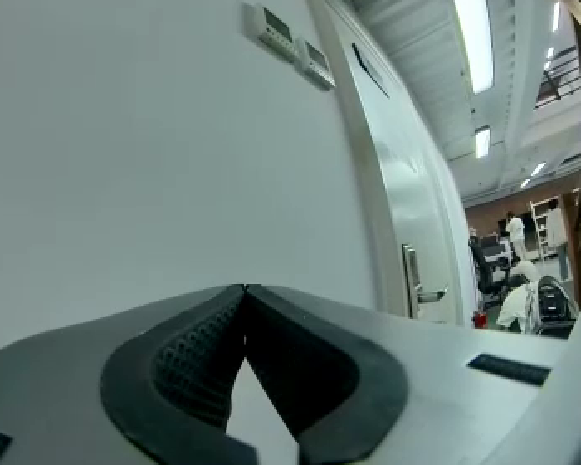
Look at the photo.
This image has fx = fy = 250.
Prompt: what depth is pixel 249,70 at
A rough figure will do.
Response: roughly 10 in

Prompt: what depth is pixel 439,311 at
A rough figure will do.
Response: roughly 35 in

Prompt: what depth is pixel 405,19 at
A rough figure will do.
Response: roughly 56 in

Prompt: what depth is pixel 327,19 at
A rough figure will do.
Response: roughly 20 in

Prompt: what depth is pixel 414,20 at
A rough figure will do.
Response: roughly 56 in

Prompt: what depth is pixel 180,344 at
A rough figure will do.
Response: roughly 3 in

